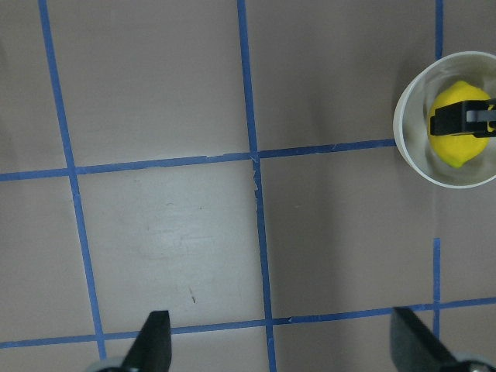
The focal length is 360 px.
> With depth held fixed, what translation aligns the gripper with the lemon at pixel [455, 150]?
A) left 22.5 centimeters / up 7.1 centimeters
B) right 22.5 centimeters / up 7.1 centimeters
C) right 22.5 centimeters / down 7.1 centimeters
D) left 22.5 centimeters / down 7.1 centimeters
B)
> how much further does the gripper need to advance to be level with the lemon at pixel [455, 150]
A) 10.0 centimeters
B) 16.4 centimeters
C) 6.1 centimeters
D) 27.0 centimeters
D)
